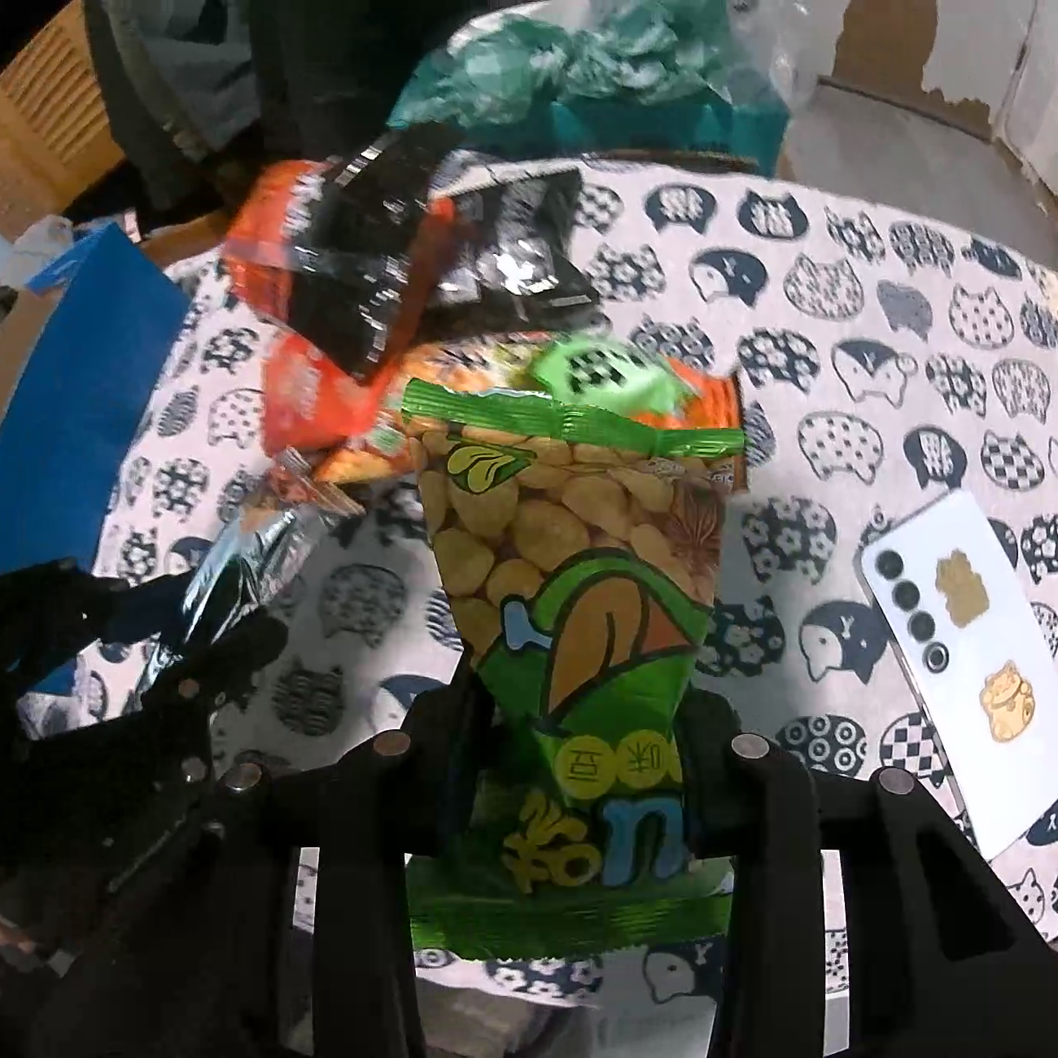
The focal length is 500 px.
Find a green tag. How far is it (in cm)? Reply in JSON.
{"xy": [601, 373], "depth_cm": 16.6}
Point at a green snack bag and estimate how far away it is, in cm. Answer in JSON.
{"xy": [574, 523], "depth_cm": 8.7}
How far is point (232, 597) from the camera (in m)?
0.133
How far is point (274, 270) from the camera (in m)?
0.148
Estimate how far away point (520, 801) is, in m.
0.081
